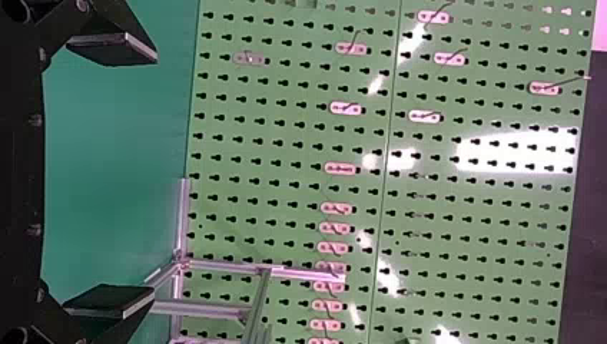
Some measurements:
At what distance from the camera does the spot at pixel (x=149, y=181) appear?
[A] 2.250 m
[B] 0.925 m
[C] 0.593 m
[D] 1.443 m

[C] 0.593 m

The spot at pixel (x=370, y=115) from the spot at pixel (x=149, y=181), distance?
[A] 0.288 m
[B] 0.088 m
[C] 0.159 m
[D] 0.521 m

[D] 0.521 m

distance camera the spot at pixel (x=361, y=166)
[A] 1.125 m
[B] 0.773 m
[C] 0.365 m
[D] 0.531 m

[B] 0.773 m

